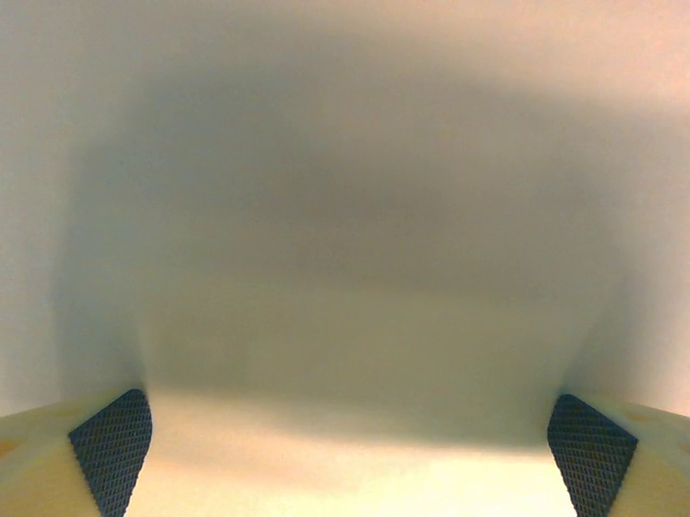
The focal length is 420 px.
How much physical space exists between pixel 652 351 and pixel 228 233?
9.1 centimetres

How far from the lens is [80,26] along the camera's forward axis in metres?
0.076

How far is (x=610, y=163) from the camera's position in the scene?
79 mm

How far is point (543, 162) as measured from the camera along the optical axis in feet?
0.259

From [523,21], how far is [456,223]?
3.7cm

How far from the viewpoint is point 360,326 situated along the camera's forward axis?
0.088 metres

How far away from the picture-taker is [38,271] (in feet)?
0.286

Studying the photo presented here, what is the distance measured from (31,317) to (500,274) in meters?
0.099

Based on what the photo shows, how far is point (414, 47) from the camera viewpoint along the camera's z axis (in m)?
0.075

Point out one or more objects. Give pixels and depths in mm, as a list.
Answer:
- paper (345, 215): 82 mm

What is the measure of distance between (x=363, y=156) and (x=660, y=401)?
3.23 inches

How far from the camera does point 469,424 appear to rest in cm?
9.2

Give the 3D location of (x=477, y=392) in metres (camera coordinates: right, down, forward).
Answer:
(0.029, 0.029, 0.090)

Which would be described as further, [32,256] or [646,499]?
[32,256]

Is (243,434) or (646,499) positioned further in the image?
(243,434)

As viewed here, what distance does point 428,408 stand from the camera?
0.300 feet

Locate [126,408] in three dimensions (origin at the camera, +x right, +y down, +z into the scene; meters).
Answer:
(-0.044, 0.031, 0.085)
